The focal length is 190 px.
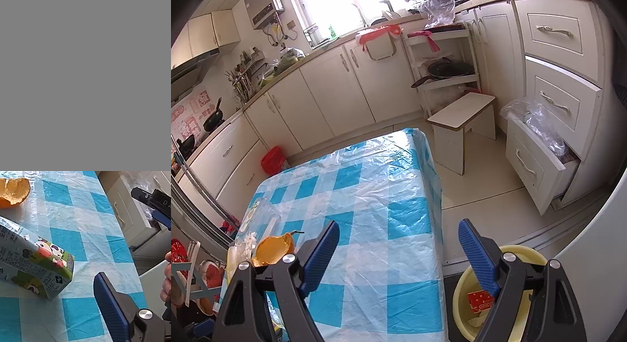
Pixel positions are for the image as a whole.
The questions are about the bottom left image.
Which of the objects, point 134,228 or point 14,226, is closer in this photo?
point 14,226

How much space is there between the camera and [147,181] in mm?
861

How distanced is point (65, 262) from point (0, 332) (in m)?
0.102

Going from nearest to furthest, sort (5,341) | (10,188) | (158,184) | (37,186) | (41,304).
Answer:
(5,341), (41,304), (10,188), (37,186), (158,184)

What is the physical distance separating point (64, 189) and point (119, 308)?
312mm

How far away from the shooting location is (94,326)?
246mm

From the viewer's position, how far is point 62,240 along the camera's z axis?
0.292 meters

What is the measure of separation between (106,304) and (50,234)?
0.199 metres

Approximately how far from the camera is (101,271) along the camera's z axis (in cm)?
30.3

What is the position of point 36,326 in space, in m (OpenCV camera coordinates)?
(-0.052, 0.081, 0.204)

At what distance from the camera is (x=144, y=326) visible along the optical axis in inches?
3.25

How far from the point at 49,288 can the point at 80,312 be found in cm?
6.4

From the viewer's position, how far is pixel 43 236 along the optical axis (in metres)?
0.274

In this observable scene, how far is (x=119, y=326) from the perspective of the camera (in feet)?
0.290

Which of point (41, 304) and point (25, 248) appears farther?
point (41, 304)

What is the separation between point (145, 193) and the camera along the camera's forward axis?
0.880 ft

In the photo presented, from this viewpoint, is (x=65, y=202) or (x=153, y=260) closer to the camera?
(x=65, y=202)

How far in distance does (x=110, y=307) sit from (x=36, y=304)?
0.140 meters

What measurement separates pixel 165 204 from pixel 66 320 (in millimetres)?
189

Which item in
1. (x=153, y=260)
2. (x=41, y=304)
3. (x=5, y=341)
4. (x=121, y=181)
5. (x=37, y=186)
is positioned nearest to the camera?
(x=5, y=341)

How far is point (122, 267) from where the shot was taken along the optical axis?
33.4cm

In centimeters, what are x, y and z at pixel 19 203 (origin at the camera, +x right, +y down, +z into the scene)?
(-9.3, -7.6, 25.6)

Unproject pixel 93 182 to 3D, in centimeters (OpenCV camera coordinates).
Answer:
(2.3, -17.1, 42.7)
